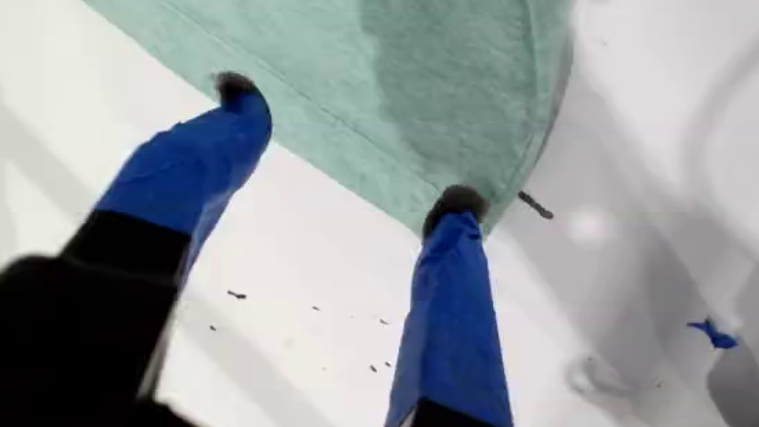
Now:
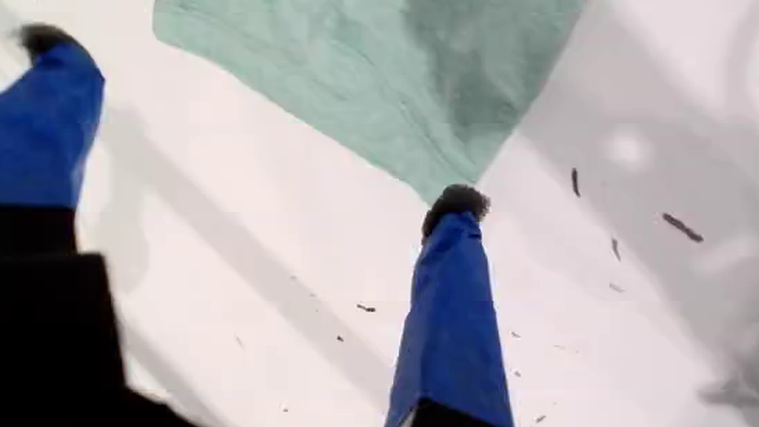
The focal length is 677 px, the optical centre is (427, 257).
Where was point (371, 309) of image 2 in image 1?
[242, 296]
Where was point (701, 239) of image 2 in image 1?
[552, 221]
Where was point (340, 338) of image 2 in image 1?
[212, 328]
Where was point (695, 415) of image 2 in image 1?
[559, 405]
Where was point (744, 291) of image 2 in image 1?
[596, 276]
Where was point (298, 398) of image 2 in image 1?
[178, 392]
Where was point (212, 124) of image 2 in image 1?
[70, 96]
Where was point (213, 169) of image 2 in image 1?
[75, 146]
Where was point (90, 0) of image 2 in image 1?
out of view
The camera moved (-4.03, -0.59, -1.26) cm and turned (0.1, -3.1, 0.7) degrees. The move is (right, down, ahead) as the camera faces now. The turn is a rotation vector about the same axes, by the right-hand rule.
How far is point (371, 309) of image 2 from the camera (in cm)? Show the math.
Same point in image 1: (242, 296)
Lens distortion: small
Without the rotation = (242, 296) rotated by (-0.1, 3.1, -0.7) degrees = (281, 299)
Shift in x = 281 - 371 = -90 px
Pixels from centre = 281 - 427 = -146 px
Depth = (focal length * move right - pixels from centre * move ahead) / shift = (677 * (-4.03) - (-146) * (-1.26)) / (-90) = (-2728.31 - 183.96) / (-90) = -2912.27 / (-90) = 32.4 cm
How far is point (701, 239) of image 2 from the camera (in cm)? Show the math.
Same point in image 1: (552, 221)
Lens distortion: small
Without the rotation = (552, 221) rotated by (-0.1, 3.1, -0.7) degrees = (590, 220)
Shift in x = 590 - 701 = -111 px
Pixels from centre = 590 - 427 = 163 px
Depth = (focal length * move right - pixels from centre * move ahead) / shift = (677 * (-4.03) - 163 * (-1.26)) / (-111) = (-2728.31 - (-205.38)) / (-111) = -2522.93 / (-111) = 22.7 cm
